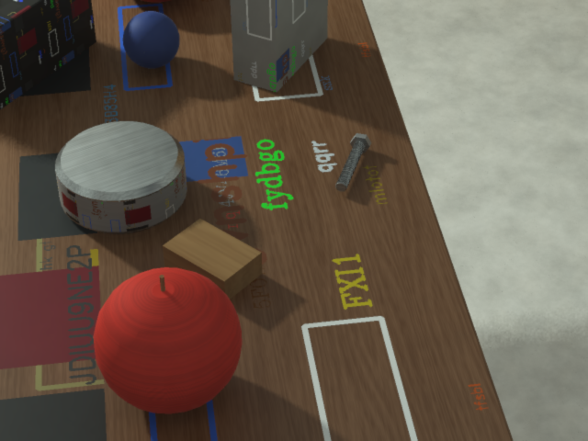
The distance from the camera to the block seen at 214,256 is 85 centimetres.
The distance from the camera to the bolt seen at 353,160 is 94 centimetres.
The distance from the camera to pixel 530,370 is 179 centimetres.
The distance from the camera to the can seen at 121,177 is 89 centimetres.
The distance from the camera to pixel 190,273 is 76 centimetres.
The distance from the camera to pixel 214,304 is 75 centimetres.
The ball seen at 151,39 has a depth from the camera of 102 centimetres.
Between pixel 126,361 and pixel 138,83, the more distant from the lens is pixel 138,83.
